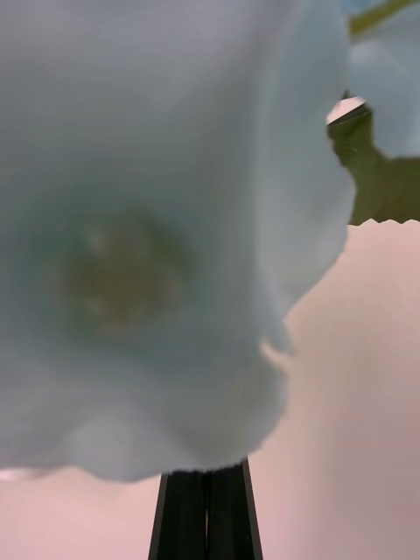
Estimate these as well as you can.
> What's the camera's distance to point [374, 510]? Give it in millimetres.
Approximately 315 millimetres
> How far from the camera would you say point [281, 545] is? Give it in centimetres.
Approximately 32.2 centimetres
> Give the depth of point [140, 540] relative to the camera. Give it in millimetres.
Approximately 342 millimetres
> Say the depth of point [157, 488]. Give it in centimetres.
Approximately 34.4 centimetres
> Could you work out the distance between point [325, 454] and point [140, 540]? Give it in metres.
Approximately 0.205 metres
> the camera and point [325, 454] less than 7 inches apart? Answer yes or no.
No
